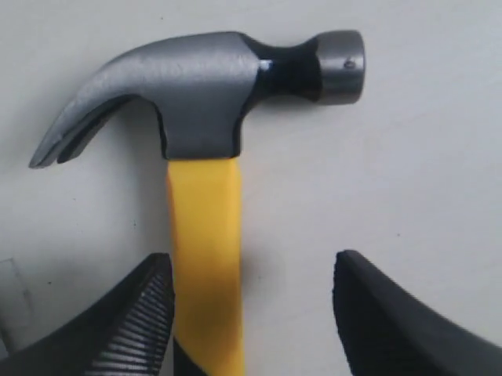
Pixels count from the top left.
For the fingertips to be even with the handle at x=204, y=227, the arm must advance 0.5 inches.
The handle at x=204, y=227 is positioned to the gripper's left.
